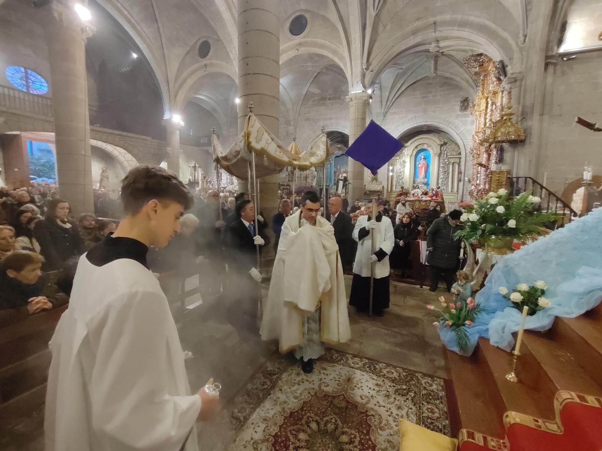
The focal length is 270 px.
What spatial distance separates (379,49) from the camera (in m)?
10.9

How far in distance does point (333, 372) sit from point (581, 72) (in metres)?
11.1

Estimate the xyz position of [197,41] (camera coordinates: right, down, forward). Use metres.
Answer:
(-5.26, -9.34, 13.76)

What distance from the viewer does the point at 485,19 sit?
9.34 meters

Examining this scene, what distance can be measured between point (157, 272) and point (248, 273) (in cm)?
123

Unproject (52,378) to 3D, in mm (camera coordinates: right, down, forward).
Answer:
(-1005, 617, 1097)

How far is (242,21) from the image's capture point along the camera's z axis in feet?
15.0

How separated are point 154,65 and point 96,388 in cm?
1689

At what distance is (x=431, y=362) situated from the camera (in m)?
3.19

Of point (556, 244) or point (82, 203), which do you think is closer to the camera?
point (556, 244)

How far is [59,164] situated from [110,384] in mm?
6669

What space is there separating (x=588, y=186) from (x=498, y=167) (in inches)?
99.1

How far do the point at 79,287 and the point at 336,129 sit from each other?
1842cm

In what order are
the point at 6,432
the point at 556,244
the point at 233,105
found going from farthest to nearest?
the point at 233,105
the point at 556,244
the point at 6,432

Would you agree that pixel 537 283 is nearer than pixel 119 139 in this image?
Yes

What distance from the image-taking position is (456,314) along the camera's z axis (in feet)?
9.59

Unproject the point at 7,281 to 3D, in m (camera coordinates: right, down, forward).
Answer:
(-2.38, 0.45, 2.20)

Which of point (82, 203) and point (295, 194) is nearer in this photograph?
point (82, 203)

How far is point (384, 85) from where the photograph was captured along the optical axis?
52.1ft

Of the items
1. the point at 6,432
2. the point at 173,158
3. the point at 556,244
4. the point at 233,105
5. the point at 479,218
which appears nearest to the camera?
the point at 6,432

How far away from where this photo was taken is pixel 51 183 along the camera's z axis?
41.0 ft

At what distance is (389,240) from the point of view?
4.21 meters

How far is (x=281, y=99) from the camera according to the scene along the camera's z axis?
1788cm
